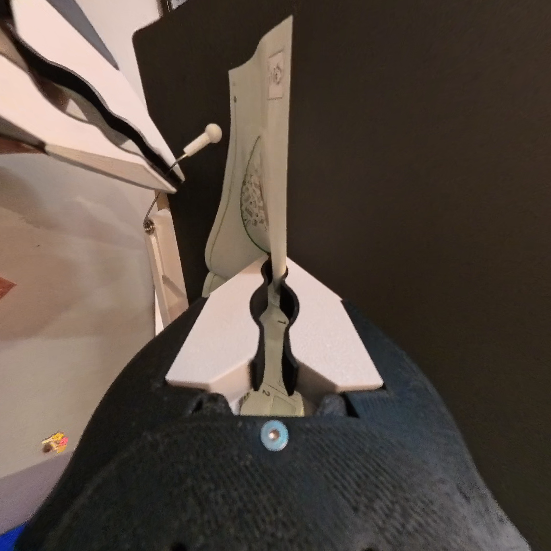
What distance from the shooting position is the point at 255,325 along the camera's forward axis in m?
0.082

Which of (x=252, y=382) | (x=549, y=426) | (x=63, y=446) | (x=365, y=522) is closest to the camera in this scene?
(x=365, y=522)

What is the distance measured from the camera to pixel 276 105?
0.085m

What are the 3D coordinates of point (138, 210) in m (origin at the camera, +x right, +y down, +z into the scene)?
(-0.178, -0.085, 0.301)

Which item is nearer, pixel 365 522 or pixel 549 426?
pixel 365 522

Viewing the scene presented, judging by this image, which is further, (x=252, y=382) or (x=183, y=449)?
(x=252, y=382)

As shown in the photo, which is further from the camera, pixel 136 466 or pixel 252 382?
pixel 252 382

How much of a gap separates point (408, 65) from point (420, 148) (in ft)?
0.113

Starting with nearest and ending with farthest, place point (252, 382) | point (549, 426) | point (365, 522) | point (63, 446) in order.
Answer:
point (365, 522) < point (252, 382) < point (549, 426) < point (63, 446)

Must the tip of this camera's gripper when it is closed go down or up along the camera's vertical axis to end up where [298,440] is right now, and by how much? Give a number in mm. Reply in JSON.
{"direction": "down", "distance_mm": 50}

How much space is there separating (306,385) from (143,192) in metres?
0.327

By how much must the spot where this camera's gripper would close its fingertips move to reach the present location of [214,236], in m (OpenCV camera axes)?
(-0.045, -0.014, 0.017)

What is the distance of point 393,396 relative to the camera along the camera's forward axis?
0.061 meters

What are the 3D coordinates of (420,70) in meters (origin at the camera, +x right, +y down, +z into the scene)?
(0.061, -0.087, 0.097)

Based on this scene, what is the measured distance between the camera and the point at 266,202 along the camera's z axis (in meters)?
0.114

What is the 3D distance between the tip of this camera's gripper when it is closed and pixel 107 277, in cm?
24.9

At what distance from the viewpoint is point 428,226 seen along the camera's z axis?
0.361 feet

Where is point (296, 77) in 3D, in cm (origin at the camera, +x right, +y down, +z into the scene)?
(1.1, -10.5, 12.2)

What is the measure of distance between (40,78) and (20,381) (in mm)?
289

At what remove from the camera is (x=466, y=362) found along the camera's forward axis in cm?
11.4

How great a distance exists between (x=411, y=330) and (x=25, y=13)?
0.806ft

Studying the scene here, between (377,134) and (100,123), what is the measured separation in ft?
0.568

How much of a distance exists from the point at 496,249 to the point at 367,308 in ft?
0.201

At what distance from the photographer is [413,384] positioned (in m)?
0.064

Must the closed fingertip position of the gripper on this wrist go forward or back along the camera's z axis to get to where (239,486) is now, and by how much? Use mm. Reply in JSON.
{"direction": "back", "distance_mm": 110}

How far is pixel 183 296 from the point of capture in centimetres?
20.5

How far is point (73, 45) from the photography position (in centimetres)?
12.0
